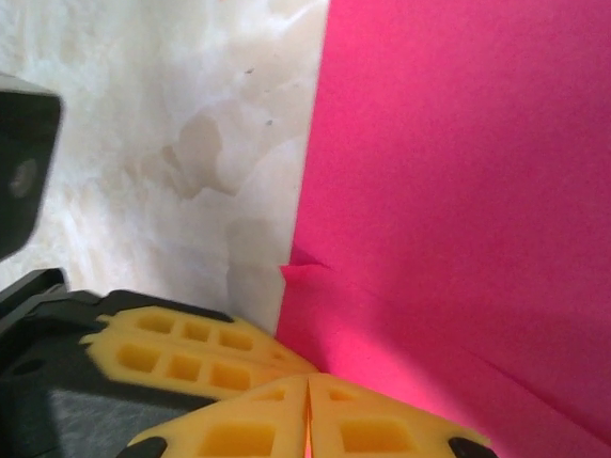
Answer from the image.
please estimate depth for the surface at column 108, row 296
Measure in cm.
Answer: 12.7
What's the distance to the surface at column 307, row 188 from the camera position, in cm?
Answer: 11.0
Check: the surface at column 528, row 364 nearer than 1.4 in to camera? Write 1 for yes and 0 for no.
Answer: 0
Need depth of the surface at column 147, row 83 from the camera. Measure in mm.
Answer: 155
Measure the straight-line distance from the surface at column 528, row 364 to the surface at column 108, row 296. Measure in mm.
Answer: 114
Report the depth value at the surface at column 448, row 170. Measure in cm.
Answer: 8.3
